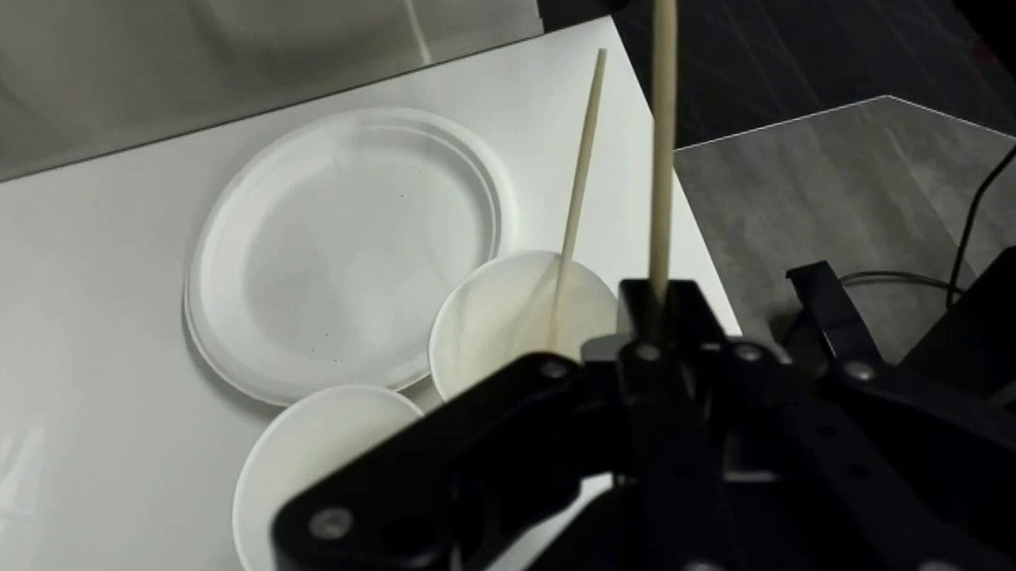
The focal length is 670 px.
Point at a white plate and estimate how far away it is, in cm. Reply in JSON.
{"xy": [360, 217], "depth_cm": 47.1}
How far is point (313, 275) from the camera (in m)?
0.45
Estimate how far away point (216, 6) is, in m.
0.45
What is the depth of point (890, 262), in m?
1.32
